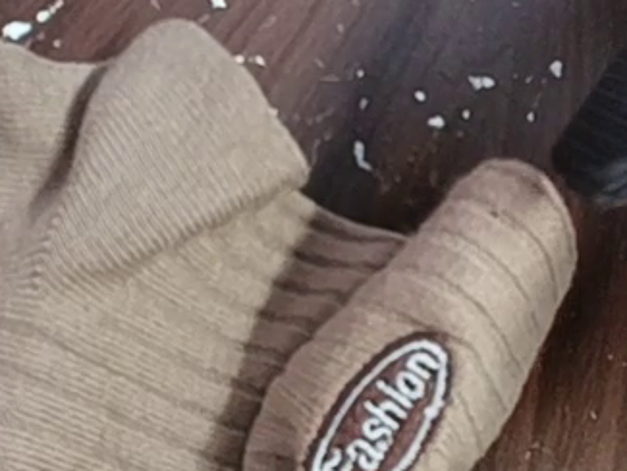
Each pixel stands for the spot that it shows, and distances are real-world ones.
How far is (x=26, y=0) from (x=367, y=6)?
0.08 m

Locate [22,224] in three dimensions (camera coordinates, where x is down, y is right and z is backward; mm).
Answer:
(-1, -45, -94)

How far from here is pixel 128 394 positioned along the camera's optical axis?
95mm

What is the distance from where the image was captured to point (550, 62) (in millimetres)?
175

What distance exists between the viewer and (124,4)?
0.408 feet

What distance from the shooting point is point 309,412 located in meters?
0.09

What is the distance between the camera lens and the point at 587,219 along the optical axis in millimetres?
159

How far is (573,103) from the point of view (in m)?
0.17

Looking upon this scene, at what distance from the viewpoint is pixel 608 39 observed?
0.19 m

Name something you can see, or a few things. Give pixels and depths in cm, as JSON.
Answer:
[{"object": "short roll", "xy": [452, 282], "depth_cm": 9.1}]

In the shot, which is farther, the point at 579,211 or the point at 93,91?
the point at 579,211

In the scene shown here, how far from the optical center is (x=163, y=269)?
4.02 inches

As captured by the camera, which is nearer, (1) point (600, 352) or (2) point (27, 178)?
(2) point (27, 178)

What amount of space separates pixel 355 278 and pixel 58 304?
0.169ft

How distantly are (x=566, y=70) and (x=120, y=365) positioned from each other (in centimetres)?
14.8

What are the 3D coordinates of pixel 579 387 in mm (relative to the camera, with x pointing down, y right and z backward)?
(36, 62, -141)

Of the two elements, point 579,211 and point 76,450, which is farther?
point 579,211

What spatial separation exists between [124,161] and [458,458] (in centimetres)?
6.6
